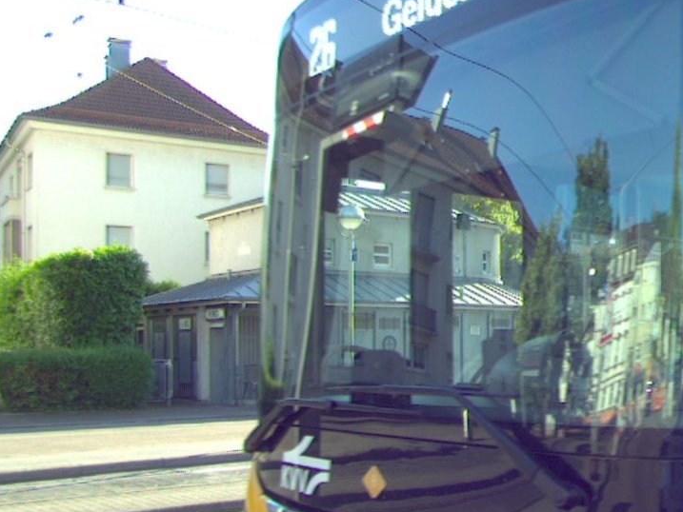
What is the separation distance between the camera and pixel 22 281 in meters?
27.0

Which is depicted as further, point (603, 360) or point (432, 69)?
point (432, 69)

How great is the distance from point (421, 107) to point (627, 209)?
5.38 ft

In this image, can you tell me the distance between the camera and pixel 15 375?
2219cm

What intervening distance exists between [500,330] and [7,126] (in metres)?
42.0

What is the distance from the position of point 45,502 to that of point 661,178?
6531 mm

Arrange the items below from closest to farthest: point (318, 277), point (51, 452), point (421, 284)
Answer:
1. point (318, 277)
2. point (421, 284)
3. point (51, 452)

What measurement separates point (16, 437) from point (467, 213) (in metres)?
13.9

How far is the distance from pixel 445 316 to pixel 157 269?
128 feet

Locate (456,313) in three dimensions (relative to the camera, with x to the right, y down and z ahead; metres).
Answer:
(0.57, 0.27, 4.68)

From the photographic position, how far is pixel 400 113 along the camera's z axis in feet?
10.3

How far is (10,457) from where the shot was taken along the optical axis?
13.7 m

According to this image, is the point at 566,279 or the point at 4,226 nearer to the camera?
the point at 566,279

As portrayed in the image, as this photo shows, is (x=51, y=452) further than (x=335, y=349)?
Yes

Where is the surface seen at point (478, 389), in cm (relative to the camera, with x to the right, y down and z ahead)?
(39, 36, 264)

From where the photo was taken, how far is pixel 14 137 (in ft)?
145

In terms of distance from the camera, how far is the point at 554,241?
11.4 ft

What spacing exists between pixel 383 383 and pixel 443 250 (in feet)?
5.61

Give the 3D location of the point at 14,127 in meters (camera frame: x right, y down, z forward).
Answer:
(-12.87, -4.95, 42.98)

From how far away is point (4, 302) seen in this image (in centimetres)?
2794

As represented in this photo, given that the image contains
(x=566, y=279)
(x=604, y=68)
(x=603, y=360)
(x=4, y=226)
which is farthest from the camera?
(x=4, y=226)

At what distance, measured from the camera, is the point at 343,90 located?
3513mm

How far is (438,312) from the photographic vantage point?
4603mm
